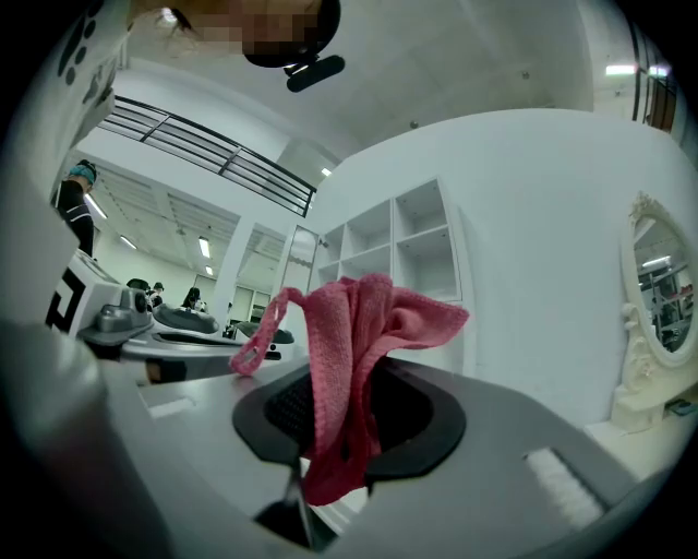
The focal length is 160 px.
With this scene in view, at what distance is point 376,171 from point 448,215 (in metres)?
1.277

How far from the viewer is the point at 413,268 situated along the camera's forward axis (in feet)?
2.777

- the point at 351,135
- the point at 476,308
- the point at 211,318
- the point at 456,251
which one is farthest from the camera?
the point at 351,135

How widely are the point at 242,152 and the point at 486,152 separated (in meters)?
3.453

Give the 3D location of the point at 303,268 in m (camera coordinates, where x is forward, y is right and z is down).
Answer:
(1.164, -0.357, -0.052)

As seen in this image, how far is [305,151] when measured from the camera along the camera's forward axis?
3370 millimetres

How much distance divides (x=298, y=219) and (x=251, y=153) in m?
1.602

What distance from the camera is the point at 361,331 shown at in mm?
93

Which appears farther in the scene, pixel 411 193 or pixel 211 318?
pixel 211 318

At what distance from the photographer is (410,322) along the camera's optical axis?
99 millimetres

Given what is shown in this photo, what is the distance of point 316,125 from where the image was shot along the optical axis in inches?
117.85

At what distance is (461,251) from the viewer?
588 millimetres

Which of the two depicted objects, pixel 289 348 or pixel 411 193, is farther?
pixel 289 348

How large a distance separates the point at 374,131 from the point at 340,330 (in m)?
4.918

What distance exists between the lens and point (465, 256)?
626 millimetres

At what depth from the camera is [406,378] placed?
2.83 inches

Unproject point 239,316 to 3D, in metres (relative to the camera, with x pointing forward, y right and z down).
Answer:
(5.776, -4.588, 1.657)

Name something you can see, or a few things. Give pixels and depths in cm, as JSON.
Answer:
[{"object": "pink cloth", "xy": [347, 361], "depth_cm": 8.2}]
